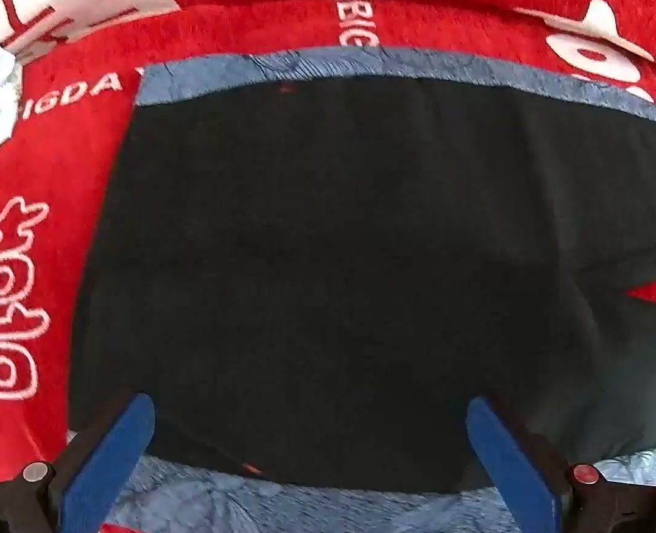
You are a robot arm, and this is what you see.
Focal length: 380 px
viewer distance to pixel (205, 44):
11.4in
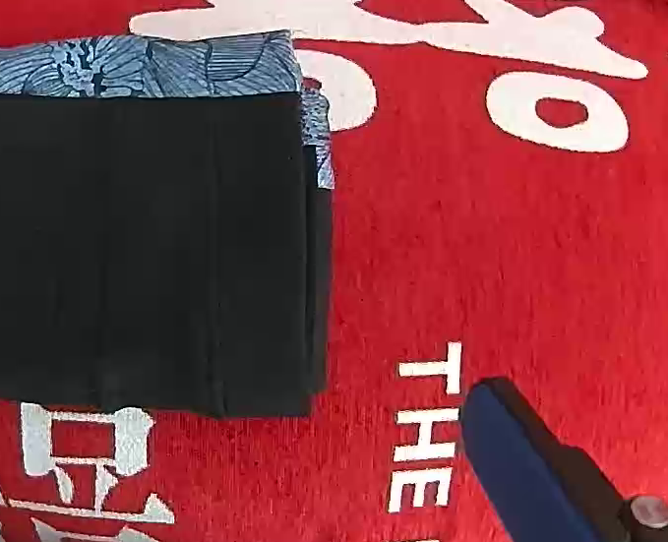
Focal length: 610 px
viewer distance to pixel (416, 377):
14.3in
